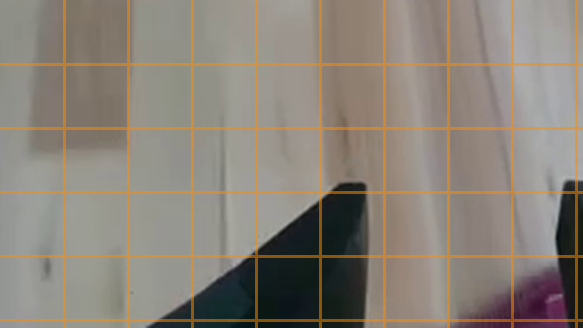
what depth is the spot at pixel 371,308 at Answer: 29.8 cm
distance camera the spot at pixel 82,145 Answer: 34.5 cm
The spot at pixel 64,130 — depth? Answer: 34.9 cm
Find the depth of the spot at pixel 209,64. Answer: 34.5 cm
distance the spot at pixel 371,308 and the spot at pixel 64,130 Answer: 16.1 cm
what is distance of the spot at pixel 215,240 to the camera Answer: 31.9 cm
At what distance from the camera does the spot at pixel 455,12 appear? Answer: 32.9 cm
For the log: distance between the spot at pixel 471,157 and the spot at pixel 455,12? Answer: 7.0 cm
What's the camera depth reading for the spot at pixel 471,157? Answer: 30.8 cm
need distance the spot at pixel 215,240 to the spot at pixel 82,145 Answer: 7.8 cm
